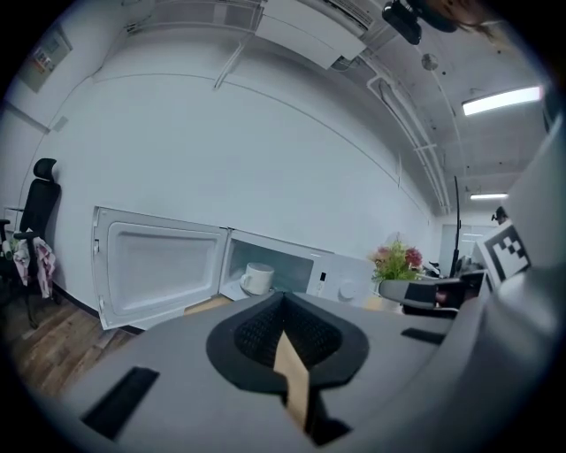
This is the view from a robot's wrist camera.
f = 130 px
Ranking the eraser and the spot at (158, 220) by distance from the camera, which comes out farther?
No eraser visible
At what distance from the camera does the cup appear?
0.411 meters
